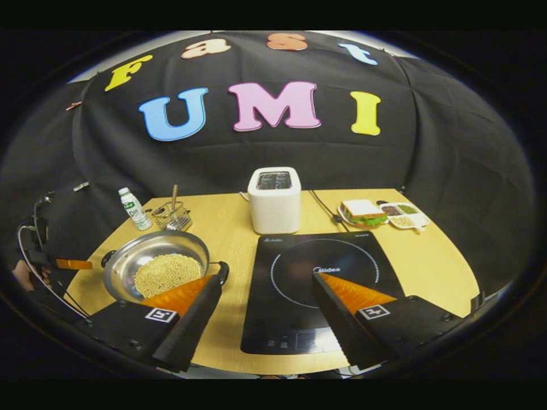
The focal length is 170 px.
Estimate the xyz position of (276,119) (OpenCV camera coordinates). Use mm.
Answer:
(18, -384, 599)

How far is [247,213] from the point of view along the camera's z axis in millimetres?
568

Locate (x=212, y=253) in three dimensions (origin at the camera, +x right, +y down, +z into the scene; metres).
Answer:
(-0.152, 0.137, 0.399)

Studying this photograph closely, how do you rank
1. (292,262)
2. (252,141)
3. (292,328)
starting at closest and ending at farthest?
(292,328) → (292,262) → (252,141)

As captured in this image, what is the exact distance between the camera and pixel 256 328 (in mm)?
179

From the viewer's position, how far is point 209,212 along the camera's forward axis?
0.59m

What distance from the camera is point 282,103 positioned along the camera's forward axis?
55.6cm

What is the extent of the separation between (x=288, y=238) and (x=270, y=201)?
10.2 cm

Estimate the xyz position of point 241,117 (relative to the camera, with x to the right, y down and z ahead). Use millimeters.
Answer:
(-117, -398, 583)

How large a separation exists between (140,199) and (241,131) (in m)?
0.71

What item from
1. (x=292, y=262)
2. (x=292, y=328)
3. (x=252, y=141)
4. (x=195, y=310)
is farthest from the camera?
(x=252, y=141)

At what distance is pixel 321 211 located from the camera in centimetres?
53.8

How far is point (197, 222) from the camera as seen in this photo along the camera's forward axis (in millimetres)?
538

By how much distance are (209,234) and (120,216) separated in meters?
0.68

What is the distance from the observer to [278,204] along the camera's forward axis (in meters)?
0.39

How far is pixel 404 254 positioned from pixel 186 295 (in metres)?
0.47

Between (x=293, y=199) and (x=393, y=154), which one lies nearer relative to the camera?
(x=293, y=199)

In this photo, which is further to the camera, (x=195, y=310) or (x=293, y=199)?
(x=293, y=199)

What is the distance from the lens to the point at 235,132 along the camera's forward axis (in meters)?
0.63

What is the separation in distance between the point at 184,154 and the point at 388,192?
3.090 ft

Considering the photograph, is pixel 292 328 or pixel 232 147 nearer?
pixel 292 328

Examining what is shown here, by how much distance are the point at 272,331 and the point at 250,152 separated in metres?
0.68

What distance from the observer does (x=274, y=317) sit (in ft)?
0.65
